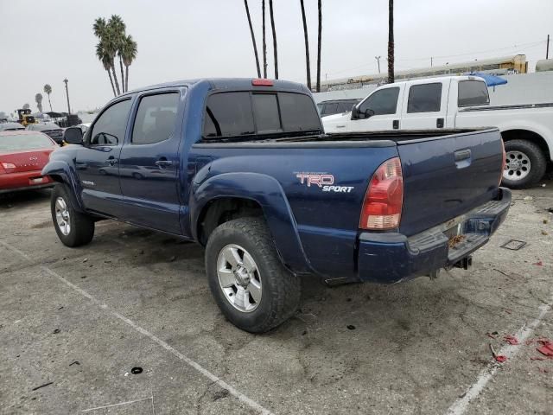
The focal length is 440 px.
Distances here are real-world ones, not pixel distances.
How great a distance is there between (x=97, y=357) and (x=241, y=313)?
3.32 ft

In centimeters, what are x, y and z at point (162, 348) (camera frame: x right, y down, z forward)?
(-79, 98, 305)

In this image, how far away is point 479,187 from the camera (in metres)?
3.22

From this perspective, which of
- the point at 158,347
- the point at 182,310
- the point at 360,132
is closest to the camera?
the point at 158,347

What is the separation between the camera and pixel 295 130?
436 cm

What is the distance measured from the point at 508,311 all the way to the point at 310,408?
74.9 inches

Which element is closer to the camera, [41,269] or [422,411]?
[422,411]

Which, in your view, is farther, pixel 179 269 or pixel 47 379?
pixel 179 269

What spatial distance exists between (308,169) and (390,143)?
51 cm

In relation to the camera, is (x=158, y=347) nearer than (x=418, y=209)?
No

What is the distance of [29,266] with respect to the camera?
16.2ft

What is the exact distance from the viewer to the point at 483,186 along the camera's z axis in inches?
129

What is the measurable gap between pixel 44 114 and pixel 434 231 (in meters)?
47.2

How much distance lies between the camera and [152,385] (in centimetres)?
265

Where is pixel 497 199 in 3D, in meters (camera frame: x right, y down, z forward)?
(1.80, -0.07, 3.59)

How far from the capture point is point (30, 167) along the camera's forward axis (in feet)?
28.2

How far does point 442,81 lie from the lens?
764 centimetres

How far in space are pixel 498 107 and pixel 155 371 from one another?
693 cm

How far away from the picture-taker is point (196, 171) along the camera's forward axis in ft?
11.3

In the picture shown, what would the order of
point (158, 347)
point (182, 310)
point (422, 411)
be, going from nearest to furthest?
1. point (422, 411)
2. point (158, 347)
3. point (182, 310)

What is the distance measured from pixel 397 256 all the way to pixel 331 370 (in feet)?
2.89

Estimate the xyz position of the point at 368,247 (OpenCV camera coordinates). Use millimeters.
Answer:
(507, 221, 2424)

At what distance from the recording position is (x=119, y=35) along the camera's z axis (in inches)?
1742
